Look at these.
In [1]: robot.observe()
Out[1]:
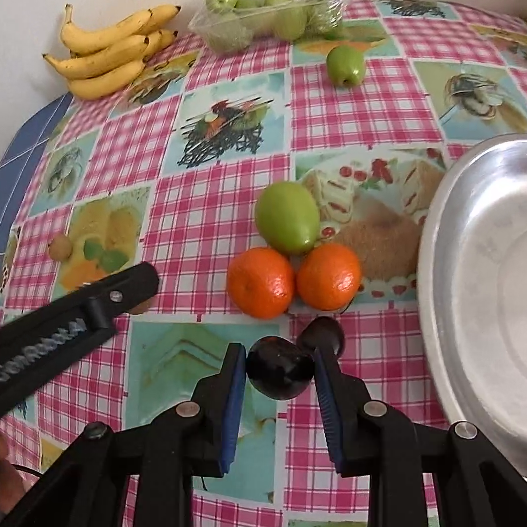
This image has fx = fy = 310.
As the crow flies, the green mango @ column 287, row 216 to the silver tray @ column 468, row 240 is 12 centimetres.
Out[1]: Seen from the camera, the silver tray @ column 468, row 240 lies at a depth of 17 centimetres.
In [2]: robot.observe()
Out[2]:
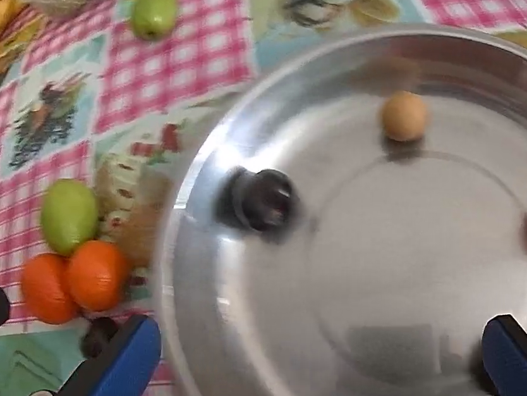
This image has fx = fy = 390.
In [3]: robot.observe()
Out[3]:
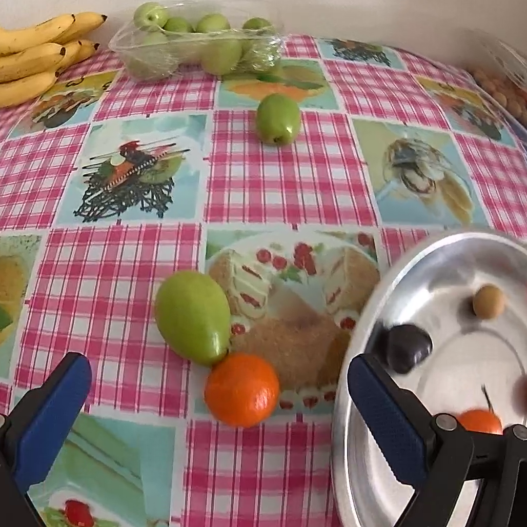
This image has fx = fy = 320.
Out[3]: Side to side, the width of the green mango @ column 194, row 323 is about 4 centimetres.
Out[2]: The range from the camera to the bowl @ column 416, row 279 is 17 centimetres.
